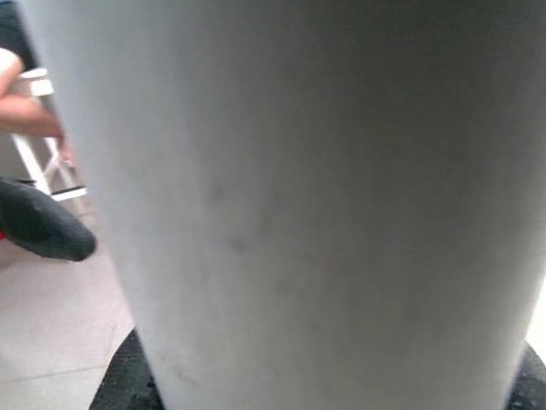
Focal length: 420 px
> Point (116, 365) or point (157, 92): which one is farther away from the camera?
Point (116, 365) is farther.
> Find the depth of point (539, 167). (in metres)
0.048 metres or so.
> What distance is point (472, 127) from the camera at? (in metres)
Looks like 0.043 metres.
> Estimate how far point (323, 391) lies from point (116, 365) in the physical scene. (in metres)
That's roughly 0.033 metres.
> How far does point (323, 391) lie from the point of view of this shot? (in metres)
Close to 0.056 metres.
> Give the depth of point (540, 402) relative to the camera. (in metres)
That's 0.060 metres.
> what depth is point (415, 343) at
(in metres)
Somewhere near 0.053 metres.
